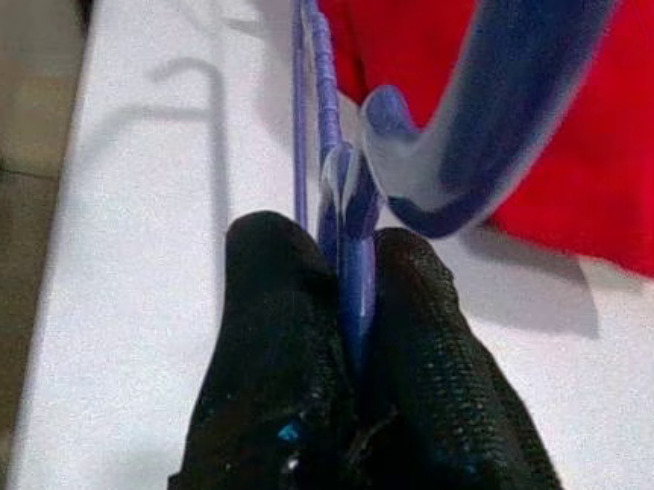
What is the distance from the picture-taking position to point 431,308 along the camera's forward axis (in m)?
0.071

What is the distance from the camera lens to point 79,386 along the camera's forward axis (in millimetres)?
164

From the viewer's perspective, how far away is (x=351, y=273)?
7.5 centimetres

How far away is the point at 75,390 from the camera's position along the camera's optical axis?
16.2 centimetres

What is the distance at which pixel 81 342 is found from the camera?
6.69 inches

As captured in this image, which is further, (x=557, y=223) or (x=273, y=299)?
(x=557, y=223)

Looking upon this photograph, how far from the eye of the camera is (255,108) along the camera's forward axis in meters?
0.249

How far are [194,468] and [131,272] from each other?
136 mm

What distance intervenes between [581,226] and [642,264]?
0.031m

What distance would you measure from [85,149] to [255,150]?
6.4cm

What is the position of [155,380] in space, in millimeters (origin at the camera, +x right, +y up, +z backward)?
(-49, -38, -173)

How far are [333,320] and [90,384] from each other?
11.9cm

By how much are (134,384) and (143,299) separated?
0.027 m

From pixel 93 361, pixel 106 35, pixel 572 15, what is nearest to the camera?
pixel 572 15

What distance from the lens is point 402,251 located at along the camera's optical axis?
0.079 metres

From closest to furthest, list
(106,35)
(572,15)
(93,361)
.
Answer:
1. (572,15)
2. (93,361)
3. (106,35)

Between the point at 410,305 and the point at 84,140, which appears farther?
the point at 84,140

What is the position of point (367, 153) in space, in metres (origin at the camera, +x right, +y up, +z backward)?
(0.004, 0.010, -0.066)

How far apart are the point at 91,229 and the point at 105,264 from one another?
1.3 cm

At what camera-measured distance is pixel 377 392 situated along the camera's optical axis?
0.220ft

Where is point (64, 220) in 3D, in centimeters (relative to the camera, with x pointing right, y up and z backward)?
(-8.3, 0.8, -18.8)

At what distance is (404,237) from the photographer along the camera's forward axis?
0.082 metres
